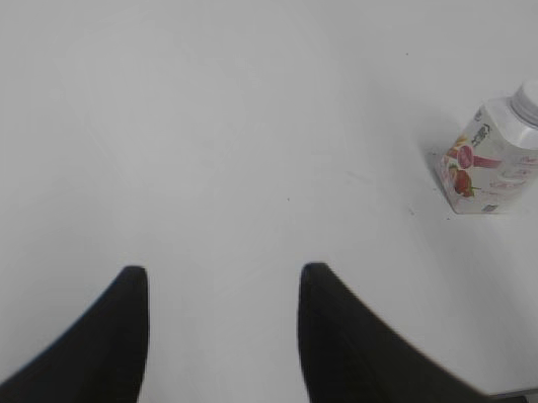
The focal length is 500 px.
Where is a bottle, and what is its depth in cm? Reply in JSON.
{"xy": [487, 166], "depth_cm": 38.7}
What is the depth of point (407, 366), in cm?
7.6
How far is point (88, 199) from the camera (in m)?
0.414
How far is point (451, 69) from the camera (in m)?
0.566
